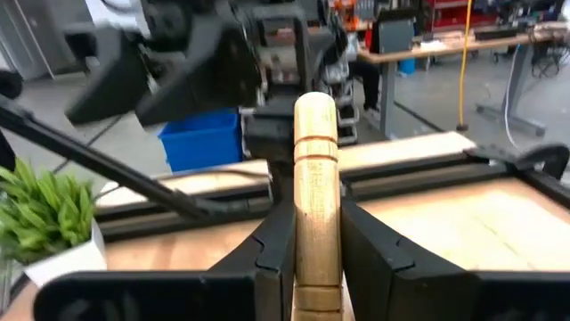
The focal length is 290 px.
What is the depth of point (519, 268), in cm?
31.6
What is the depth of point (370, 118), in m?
2.902
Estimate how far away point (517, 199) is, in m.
0.415
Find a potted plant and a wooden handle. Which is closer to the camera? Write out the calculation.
Potted plant: pixel (50, 233), depth: about 29.5 cm
Wooden handle: pixel (317, 188), depth: about 9.7 cm
Compare the depths: 9.7 < 29.5
Closer: wooden handle
